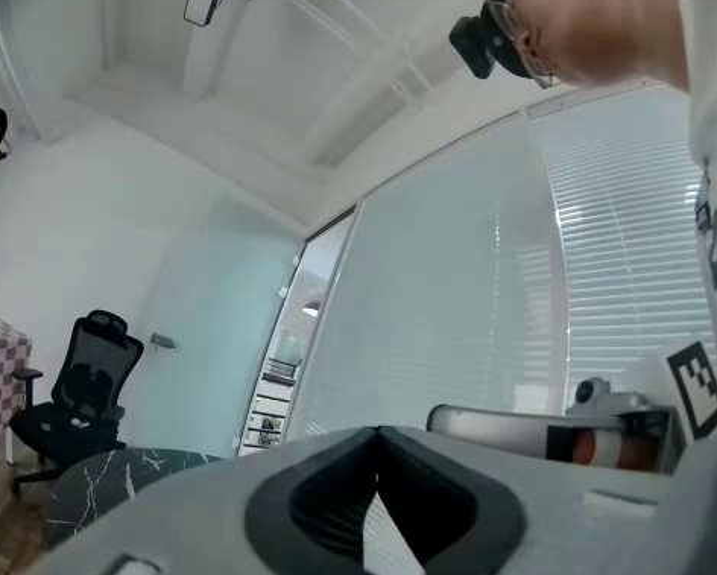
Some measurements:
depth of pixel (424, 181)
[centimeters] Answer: 114.8 cm from the camera.
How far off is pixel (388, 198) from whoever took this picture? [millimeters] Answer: About 1363 mm from the camera.
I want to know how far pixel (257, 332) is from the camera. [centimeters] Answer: Maybe 200.2 cm.
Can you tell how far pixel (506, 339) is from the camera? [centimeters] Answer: Estimated at 51.1 cm.
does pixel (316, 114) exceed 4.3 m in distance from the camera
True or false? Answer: false
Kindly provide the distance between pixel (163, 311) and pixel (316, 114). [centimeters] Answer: About 250.1 cm, straight-line.
